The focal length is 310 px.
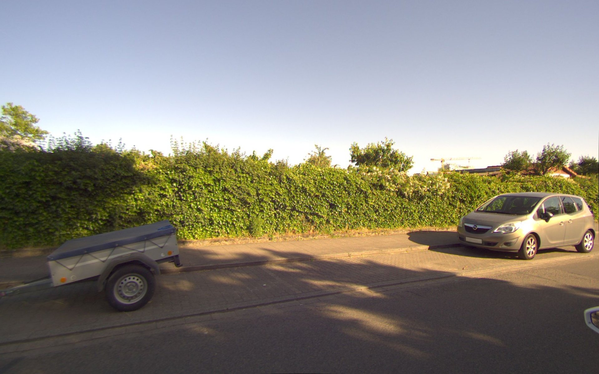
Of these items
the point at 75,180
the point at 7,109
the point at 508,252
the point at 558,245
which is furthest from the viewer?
the point at 7,109

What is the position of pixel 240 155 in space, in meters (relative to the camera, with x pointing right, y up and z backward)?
(-1.70, 0.89, -8.55)

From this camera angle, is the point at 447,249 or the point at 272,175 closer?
the point at 447,249

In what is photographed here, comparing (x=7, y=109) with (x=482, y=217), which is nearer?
(x=482, y=217)

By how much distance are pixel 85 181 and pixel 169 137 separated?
80.0 inches

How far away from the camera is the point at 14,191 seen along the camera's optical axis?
6243 mm

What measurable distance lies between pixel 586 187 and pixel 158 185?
20.1 meters

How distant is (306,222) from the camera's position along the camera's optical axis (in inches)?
366

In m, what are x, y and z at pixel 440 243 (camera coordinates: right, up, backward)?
(3.67, -1.39, -8.13)

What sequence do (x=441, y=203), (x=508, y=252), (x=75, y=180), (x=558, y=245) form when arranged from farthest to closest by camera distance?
1. (x=441, y=203)
2. (x=558, y=245)
3. (x=508, y=252)
4. (x=75, y=180)

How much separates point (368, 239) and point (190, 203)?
4557mm

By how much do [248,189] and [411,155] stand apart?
1425cm

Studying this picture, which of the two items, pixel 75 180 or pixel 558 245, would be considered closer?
pixel 75 180

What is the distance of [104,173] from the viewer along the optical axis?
692 centimetres

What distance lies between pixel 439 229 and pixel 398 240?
2.85 m

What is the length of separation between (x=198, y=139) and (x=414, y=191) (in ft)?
25.3

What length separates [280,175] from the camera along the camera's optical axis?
8.89m

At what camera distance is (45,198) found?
648cm

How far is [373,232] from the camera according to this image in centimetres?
883

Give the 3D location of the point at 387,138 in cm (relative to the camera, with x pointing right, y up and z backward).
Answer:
(539, 303, -1922)

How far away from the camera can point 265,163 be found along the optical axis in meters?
8.80

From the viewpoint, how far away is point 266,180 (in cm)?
863

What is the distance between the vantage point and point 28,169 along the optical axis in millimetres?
6333
